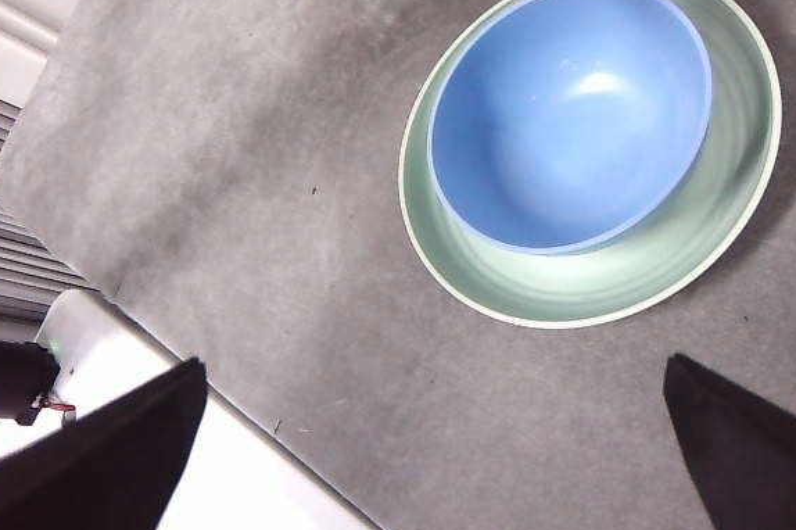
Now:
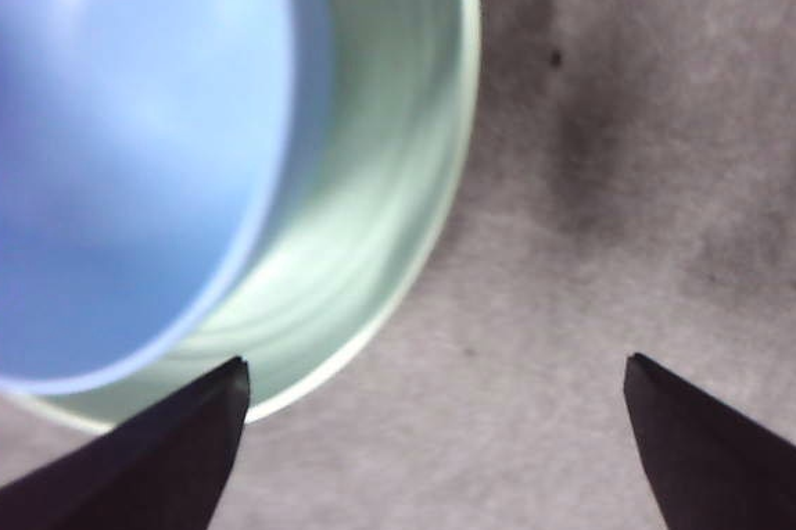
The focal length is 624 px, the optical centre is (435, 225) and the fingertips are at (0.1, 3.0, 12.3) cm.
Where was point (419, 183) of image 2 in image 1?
[719, 224]
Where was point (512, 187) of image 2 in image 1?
[781, 227]
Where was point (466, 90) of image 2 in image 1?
[765, 174]
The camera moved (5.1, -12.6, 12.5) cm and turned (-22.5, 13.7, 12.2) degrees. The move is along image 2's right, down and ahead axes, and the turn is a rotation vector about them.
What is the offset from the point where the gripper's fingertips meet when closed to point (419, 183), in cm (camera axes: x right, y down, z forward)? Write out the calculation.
Same point in image 1: (719, 224)
Lens distortion: small
With the camera's turn undone = (719, 224) rotated by (22.5, -13.7, -12.2) degrees = (538, -71)
Disparity in y = -71 - 183 = -254 px
Pixels from centre = -71 - 225 = -296 px
Depth = (focal length * move down - pixels from centre * move ahead) / disparity = (624 * (-12.6) - (-296) * 12.5) / (-254) = (-7862.4 - (-3700)) / (-254) = -4162.4 / (-254) = 16.4 cm
Right of the camera = (x - centre x) * depth / focal length = (419 - 435) * 16.4 / 624 = -0.4 cm
Down from the camera = (y - centre y) * depth / focal length = (183 - 225) * 16.4 / 624 = -1.1 cm
From the fingertips = (right, down, depth) - fingertips = (-0.4, -1.1, 16.4) - (0.1, 3.0, 12.3) = (-0.5, -4.1, 4.1) cm
Would the fingertips close on that exact spot? no
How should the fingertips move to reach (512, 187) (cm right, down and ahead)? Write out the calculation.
Same point in image 1: (781, 227)
Lens distortion: small
With the camera's turn undone = (781, 227) rotated by (22.5, -13.7, -12.2) degrees = (595, -78)
Disparity in y = -78 - 187 = -265 px
Pixels from centre = -78 - 225 = -303 px
Depth = (focal length * move down - pixels from centre * move ahead) / disparity = (624 * (-12.6) - (-303) * 12.5) / (-265) = (-7862.4 - (-3787.5)) / (-265) = -4074.9 / (-265) = 15.4 cm
Right of the camera = (x - centre x) * depth / focal length = (512 - 435) * 15.4 / 624 = 1.9 cm
Down from the camera = (y - centre y) * depth / focal length = (187 - 225) * 15.4 / 624 = -0.9 cm
From the fingertips = (right, down, depth) - fingertips = (1.9, -0.9, 15.4) - (0.1, 3.0, 12.3) = (1.8, -3.9, 3.1) cm
Would the fingertips close on that exact spot? no
